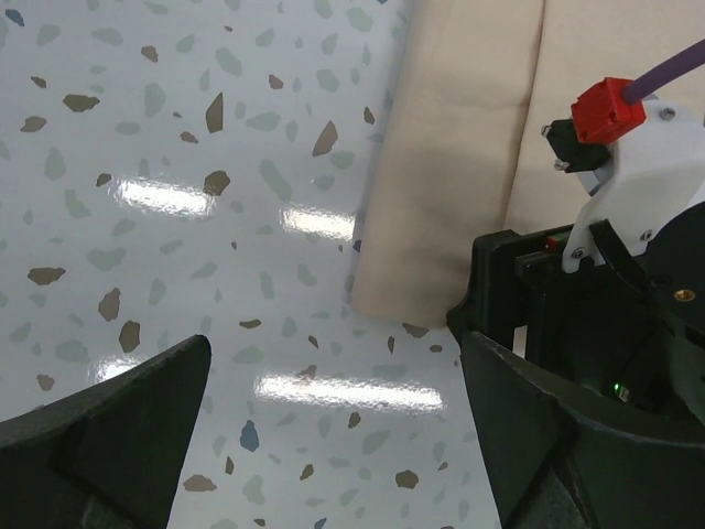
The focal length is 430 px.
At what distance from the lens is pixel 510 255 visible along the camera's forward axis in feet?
0.675

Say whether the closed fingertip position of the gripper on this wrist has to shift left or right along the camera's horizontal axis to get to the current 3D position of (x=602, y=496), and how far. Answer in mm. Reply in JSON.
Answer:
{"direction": "right", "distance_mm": 46}

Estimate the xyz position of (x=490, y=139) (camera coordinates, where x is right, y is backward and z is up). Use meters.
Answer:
(0.098, -0.321, 0.096)

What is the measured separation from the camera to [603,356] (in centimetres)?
18.2

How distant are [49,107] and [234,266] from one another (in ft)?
0.471

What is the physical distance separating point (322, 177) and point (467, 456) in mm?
238

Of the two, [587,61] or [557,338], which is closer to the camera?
[557,338]

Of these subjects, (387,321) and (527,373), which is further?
(387,321)

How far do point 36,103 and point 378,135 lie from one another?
0.213 metres

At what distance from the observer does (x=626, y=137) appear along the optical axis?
172 mm

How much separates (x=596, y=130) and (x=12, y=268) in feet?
1.044

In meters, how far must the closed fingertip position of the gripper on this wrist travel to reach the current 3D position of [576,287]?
0.120

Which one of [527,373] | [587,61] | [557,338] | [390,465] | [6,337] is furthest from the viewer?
[587,61]

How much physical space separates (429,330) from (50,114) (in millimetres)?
283

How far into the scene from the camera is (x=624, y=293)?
0.186 meters

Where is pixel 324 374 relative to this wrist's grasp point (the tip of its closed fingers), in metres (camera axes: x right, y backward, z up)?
(-0.017, -0.154, -0.050)

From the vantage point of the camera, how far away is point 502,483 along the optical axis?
110 millimetres

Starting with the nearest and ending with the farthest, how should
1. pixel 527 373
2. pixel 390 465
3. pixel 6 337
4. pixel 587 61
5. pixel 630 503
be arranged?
pixel 630 503
pixel 527 373
pixel 6 337
pixel 390 465
pixel 587 61

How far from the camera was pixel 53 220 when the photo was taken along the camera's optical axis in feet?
0.845

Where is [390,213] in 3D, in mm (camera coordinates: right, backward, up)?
(22, -302, 38)

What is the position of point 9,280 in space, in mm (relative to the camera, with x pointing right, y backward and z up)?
(-209, -253, -7)

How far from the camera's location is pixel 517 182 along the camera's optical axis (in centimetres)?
32.0

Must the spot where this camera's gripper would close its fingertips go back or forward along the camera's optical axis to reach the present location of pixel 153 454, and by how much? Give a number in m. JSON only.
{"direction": "back", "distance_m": 0.043}

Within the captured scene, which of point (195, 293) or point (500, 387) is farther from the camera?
point (195, 293)

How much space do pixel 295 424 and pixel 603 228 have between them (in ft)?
0.744

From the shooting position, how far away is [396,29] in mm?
306

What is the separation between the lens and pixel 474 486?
0.333m
